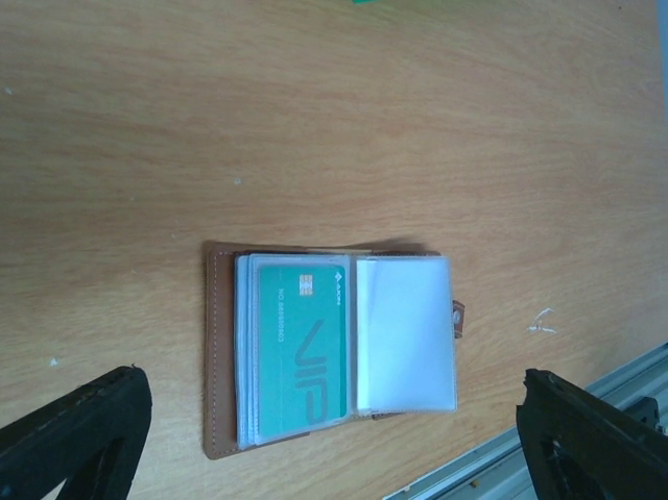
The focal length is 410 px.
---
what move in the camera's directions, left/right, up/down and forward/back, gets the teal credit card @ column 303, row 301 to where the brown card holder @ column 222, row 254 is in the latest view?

Left: 3.9 centimeters, then up: 2.5 centimeters, then back: 1.6 centimeters

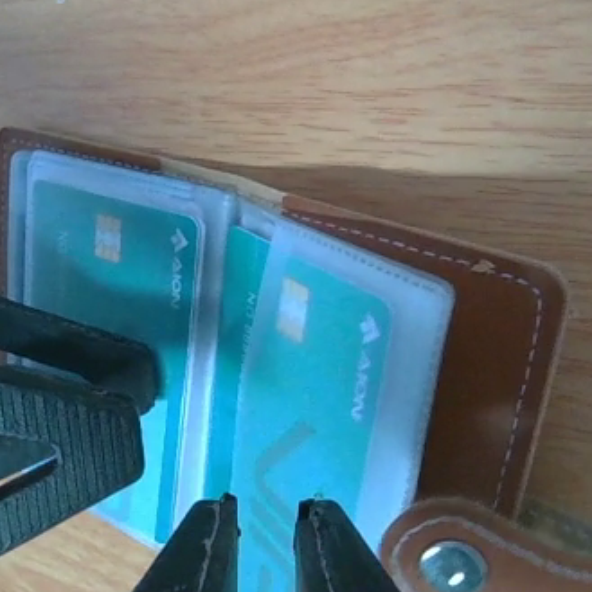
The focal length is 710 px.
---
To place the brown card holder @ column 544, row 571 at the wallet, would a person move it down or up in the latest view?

Up

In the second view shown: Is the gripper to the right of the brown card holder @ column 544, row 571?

No

